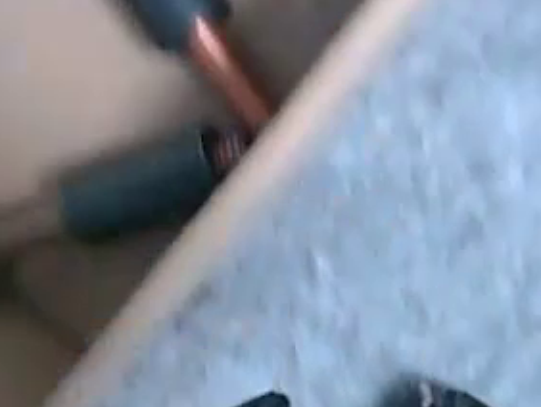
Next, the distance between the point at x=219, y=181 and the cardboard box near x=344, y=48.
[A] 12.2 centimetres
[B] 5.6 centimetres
B
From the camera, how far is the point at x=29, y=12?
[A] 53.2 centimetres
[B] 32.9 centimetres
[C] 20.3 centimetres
C
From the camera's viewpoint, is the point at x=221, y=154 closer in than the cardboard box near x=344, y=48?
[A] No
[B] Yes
A
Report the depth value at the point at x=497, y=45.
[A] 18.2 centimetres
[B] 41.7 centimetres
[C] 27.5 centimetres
A
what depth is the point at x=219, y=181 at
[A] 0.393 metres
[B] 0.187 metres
B
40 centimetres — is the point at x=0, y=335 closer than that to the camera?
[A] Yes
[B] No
A
